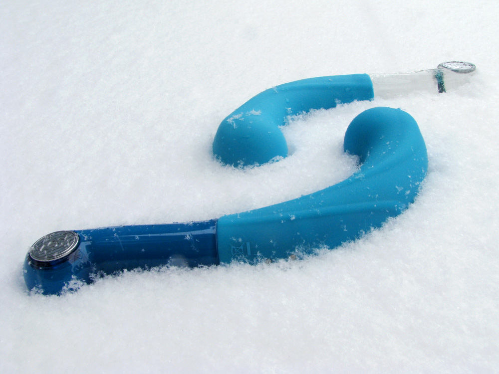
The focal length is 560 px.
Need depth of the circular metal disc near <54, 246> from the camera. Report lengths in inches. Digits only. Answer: 9
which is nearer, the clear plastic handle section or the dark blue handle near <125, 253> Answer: dark blue handle
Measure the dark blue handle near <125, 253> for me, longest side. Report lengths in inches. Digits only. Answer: 3
